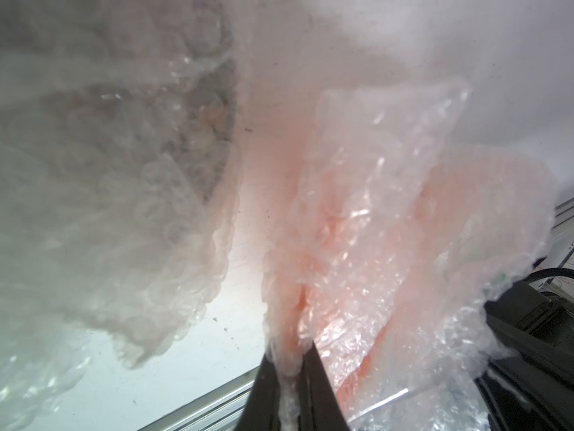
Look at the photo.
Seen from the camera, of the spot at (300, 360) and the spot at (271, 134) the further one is the spot at (271, 134).
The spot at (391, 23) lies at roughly 0.11 meters from the camera.
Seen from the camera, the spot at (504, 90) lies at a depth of 0.15 meters.
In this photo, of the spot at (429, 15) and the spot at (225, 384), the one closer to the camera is the spot at (429, 15).
